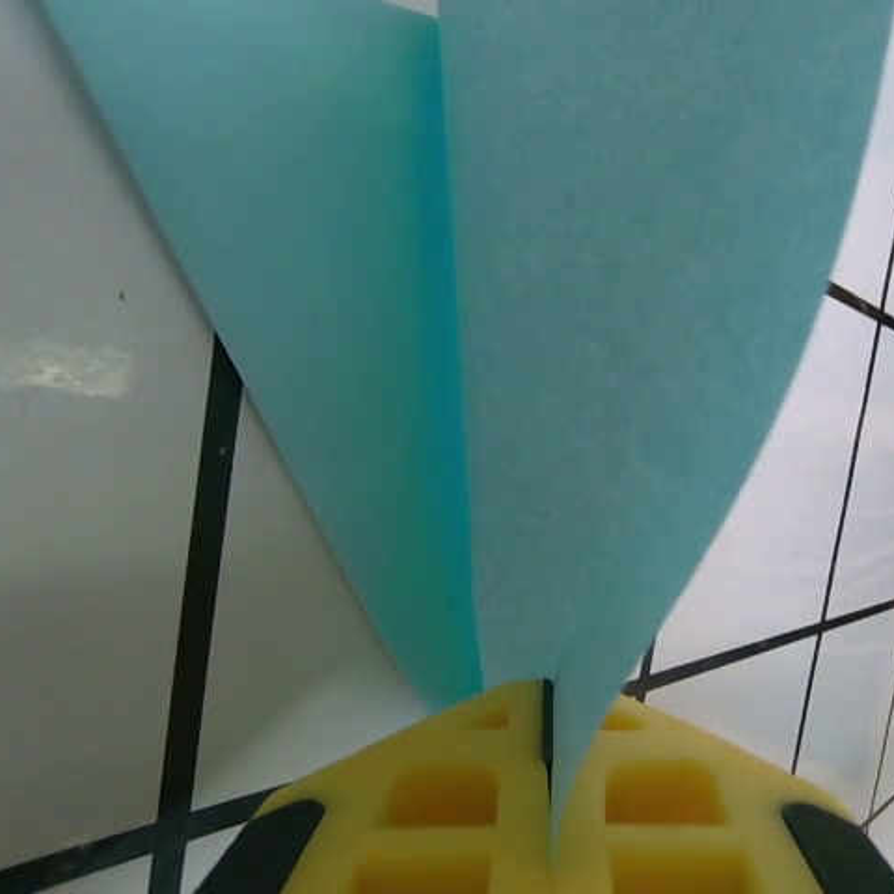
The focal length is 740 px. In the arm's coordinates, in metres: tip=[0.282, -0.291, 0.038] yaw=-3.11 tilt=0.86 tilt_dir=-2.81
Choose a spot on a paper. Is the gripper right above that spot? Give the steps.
Paper: pixel (602, 280)
Spot straight below the gripper: (412, 646)
Offset right in the picture: about 0.004 m
Offset up in the picture: about 0.055 m
Picture right, in the arm's axes = (cos(yaw), sin(yaw)) = (cos(-3.11), sin(-3.11)) = (-1.000, -0.032)
Picture up, in the arm's axes = (-sin(yaw), cos(yaw)) = (0.032, -1.000)
Move = offset right * picture right + offset up * picture up = 0.004 * (-1.000, -0.032) + 0.055 * (0.032, -1.000) = (-0.002, -0.055) m
Target = tip + move = (0.282, -0.291) + (-0.002, -0.055) = (0.280, -0.346) m
Distance to move = sqrt((-0.002)^2 + (-0.055)^2) = 0.055 m
Lined up (within 0.02 m)? 0.055 >= 0.02, so no
